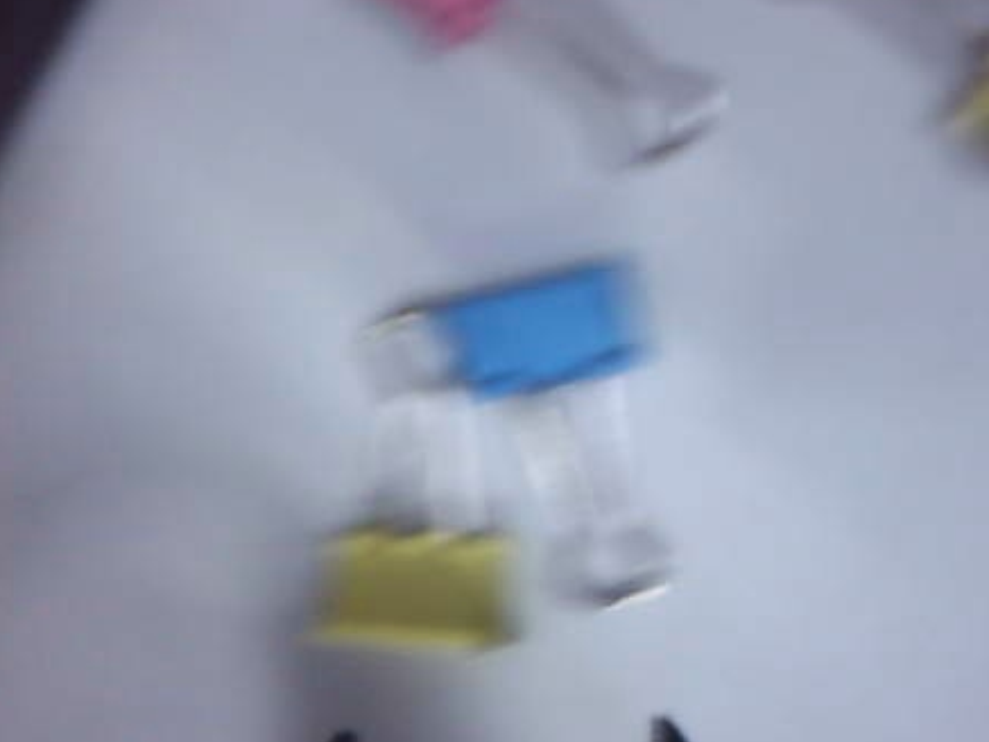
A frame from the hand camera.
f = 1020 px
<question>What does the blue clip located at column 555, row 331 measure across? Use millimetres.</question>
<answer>16 millimetres</answer>
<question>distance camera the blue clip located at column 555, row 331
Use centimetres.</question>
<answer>14 centimetres</answer>
